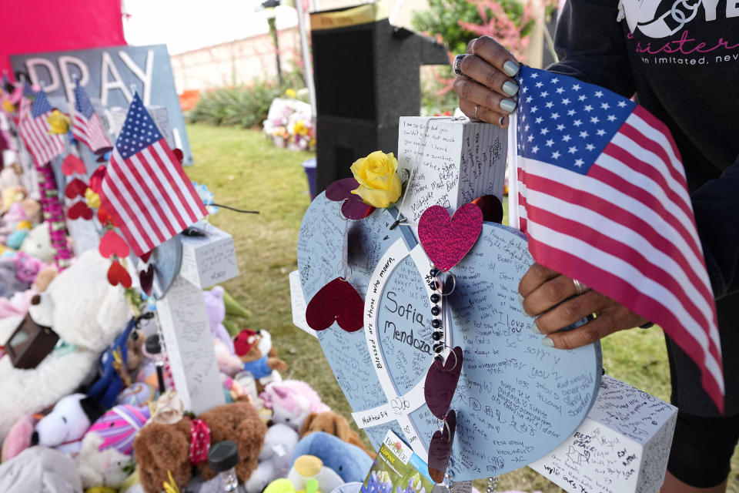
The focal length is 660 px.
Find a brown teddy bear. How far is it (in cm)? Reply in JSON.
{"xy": [332, 428], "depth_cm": 143.0}
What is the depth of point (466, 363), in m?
0.727
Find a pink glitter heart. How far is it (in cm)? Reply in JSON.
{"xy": [449, 233], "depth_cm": 69.9}
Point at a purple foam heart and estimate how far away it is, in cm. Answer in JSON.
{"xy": [442, 448], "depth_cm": 73.5}
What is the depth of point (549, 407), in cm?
67.4
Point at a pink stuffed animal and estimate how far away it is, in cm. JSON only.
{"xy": [292, 402], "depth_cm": 159.0}
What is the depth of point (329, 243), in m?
0.841
